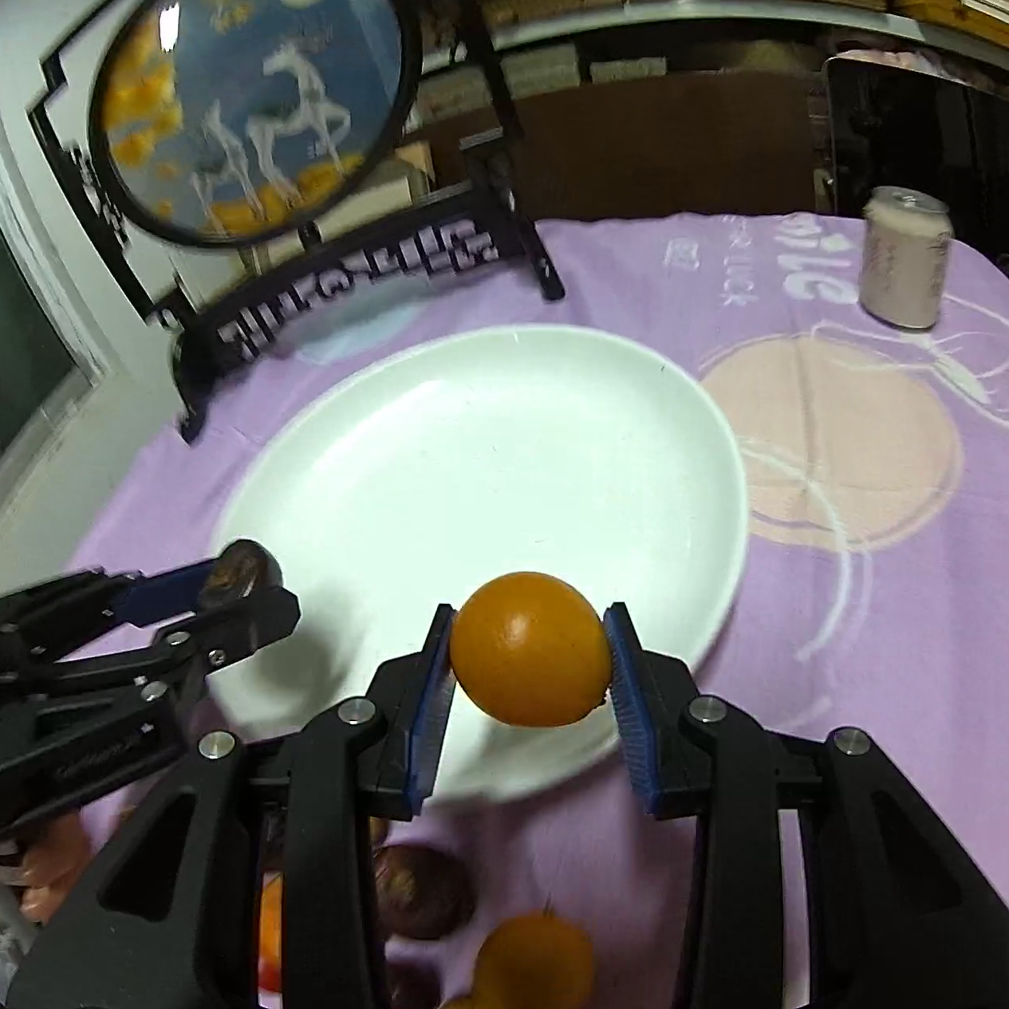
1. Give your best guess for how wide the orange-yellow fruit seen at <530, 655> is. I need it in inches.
About 1.4 in.
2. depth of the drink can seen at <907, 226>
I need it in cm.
About 20.2 cm from the camera.
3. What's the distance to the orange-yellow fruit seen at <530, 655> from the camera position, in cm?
The depth is 9.9 cm.
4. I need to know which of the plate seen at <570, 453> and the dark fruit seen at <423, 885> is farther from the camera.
My answer is the plate.
